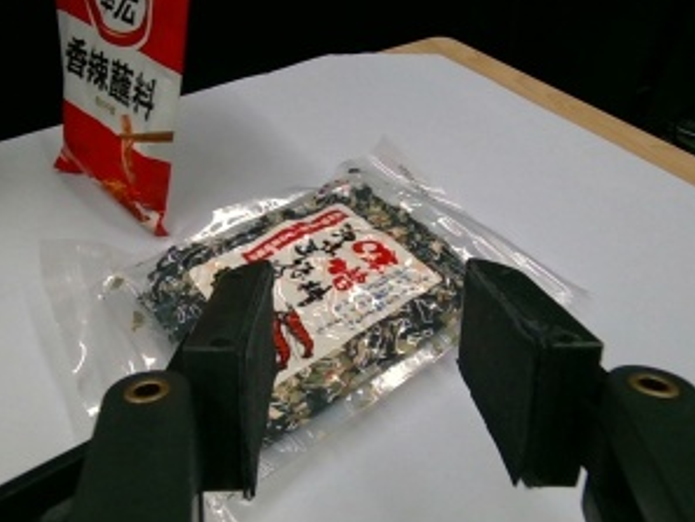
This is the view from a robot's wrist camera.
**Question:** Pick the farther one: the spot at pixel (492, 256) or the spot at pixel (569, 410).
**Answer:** Seen from the camera, of the spot at pixel (492, 256) and the spot at pixel (569, 410) the further one is the spot at pixel (492, 256).

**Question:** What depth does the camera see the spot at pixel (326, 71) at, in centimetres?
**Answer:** The spot at pixel (326, 71) lies at roughly 54.7 cm from the camera.

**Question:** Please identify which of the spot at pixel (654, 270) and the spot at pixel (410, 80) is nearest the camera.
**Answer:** In the comparison between the spot at pixel (654, 270) and the spot at pixel (410, 80), the closer to the camera is the spot at pixel (654, 270).

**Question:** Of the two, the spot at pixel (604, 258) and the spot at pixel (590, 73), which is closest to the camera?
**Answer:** Of the spot at pixel (604, 258) and the spot at pixel (590, 73), the one in front from the camera's view is the spot at pixel (604, 258).

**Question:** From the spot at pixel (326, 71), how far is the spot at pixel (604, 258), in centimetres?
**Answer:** In the real scene, the spot at pixel (326, 71) and the spot at pixel (604, 258) are separated by 34.7 cm, point to point.

